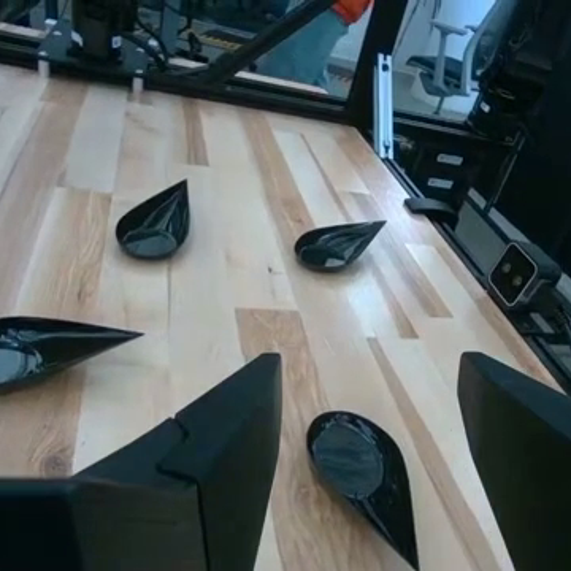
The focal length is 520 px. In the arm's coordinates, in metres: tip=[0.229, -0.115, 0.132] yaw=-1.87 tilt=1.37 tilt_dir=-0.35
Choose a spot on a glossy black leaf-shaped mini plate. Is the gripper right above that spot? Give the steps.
Glossy black leaf-shaped mini plate: at (0, 356)
Spot straight below the gripper: below the image
Gap right in the image ≈ -0.150 m
Gap up in the image ≈ 0.116 m
Image right, in the arm's axes = (cos(yaw), sin(yaw)) = (cos(-1.87), sin(-1.87)) = (-0.295, -0.956)
Image up, in the arm's axes = (-sin(yaw), cos(yaw)) = (0.956, -0.295)
Move = gap right * image right + gap up * image up = -0.150 * (-0.295, -0.956) + 0.116 * (0.956, -0.295) = (0.155, 0.109) m
New position = tip + move = (0.229, -0.115) + (0.155, 0.109) = (0.384, -0.006) m
Distance to move = sqrt(0.155^2 + 0.109^2) = 0.189 m
Lined up (within 0.02 m)? 0.189 >= 0.02, so no
